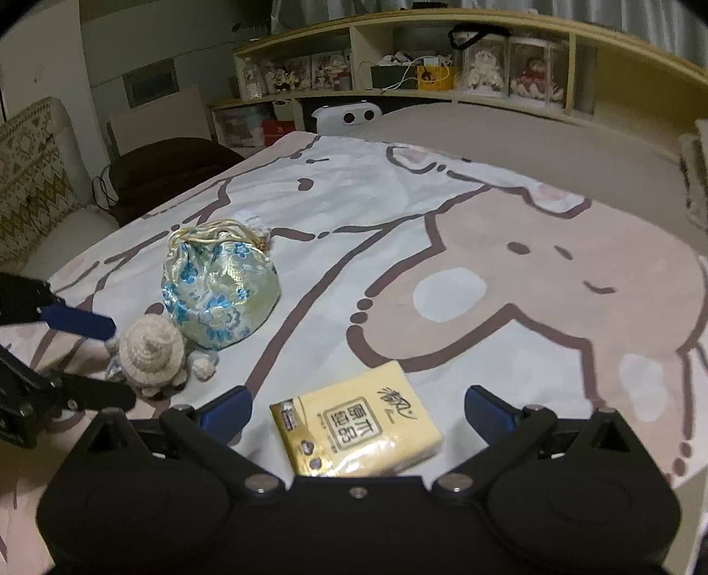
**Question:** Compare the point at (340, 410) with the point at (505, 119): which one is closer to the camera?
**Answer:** The point at (340, 410)

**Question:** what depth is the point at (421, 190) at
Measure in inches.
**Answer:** ~14.7 inches

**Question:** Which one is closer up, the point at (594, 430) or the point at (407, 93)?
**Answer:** The point at (594, 430)

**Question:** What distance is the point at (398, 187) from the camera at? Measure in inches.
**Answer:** ~15.2 inches

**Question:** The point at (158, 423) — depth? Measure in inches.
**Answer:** ~3.1 inches

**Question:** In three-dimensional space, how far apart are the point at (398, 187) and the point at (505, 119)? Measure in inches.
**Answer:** ~20.2 inches

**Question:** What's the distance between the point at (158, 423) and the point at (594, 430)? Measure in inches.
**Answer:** ~4.7 inches

